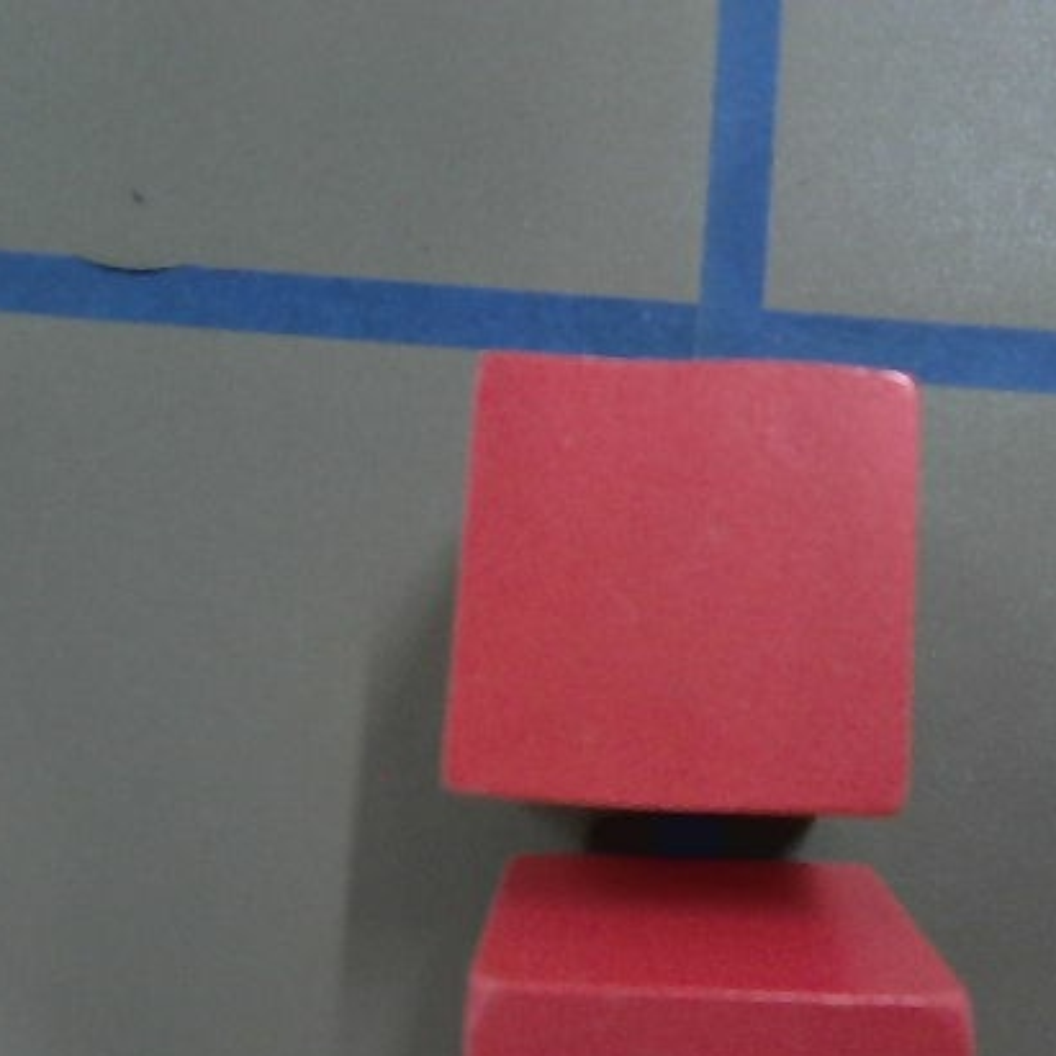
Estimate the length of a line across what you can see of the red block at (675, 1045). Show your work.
Real size ≈ 4.8 cm
Endpoints: (466, 1045), (969, 1045)
Size in pixels = 969 - 466 = 503 px
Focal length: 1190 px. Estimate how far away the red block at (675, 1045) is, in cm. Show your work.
Distance = focal length * real size / size in pixels = 1190 * 4.8 / 503 = 11.4 cm
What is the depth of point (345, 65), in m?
0.191
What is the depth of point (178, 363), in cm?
18.7
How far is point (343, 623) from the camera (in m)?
0.182
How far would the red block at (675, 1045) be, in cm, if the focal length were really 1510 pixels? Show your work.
Distance = focal length * real size / size in pixels = 1510 * 4.8 / 503 = 14.4 cm
